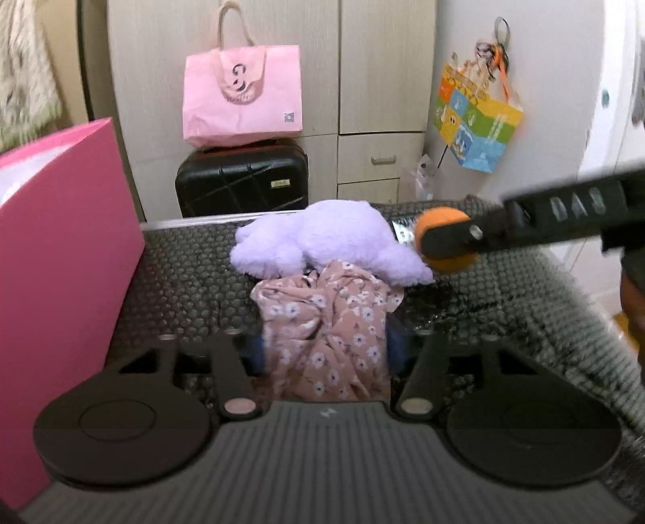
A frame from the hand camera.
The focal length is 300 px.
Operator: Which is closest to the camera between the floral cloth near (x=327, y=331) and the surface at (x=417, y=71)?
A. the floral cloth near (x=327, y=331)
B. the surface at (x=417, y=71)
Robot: A
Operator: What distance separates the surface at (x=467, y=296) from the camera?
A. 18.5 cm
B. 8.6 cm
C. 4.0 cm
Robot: A
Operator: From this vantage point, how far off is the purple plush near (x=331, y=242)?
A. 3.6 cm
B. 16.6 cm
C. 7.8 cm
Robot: B
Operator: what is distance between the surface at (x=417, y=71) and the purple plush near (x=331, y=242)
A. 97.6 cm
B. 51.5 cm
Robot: A
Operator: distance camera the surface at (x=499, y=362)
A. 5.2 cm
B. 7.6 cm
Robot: B
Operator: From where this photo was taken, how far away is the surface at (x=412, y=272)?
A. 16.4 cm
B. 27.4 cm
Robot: A
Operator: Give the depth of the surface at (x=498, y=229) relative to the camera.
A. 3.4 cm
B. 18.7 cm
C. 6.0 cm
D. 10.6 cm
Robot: D
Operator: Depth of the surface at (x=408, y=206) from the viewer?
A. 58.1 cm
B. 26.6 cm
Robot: B
